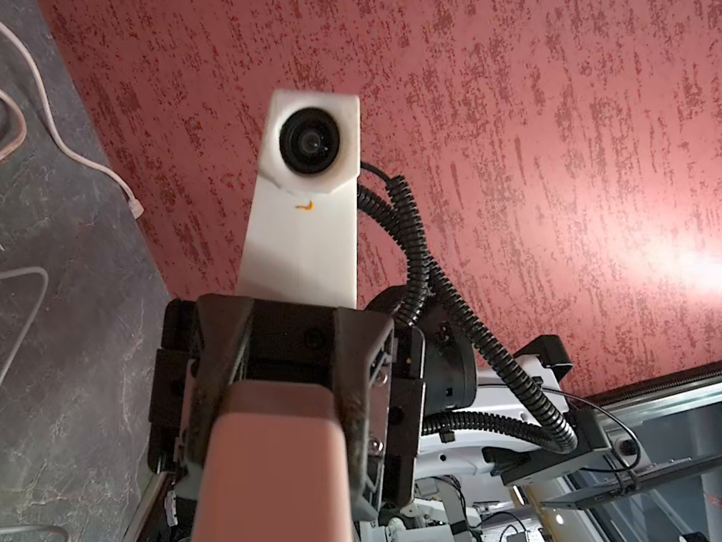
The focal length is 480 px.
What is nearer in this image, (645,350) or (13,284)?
(13,284)

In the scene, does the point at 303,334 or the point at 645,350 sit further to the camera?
the point at 645,350

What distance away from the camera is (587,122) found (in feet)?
2.433

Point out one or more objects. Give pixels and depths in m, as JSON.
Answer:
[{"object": "pink plastic two-port charger block", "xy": [270, 534], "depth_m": 0.069}]

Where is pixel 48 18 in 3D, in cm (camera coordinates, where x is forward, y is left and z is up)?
(63.3, 44.4, 33.7)

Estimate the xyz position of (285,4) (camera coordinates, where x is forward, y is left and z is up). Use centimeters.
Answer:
(66.2, 10.7, 33.3)

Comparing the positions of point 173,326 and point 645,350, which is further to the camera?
point 645,350

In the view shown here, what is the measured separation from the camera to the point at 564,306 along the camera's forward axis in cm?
81.4

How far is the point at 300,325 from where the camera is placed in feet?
0.569

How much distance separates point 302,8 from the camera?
66.6 cm

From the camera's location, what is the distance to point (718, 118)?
2.482 feet

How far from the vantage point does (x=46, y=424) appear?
35.6 centimetres

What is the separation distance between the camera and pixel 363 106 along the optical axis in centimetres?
70.6

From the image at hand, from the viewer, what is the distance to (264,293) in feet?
0.590

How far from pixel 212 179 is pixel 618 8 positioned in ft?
1.859

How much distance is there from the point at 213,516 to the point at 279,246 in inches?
4.67

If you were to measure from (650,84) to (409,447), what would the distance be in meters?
0.712

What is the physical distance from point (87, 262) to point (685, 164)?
2.598 ft
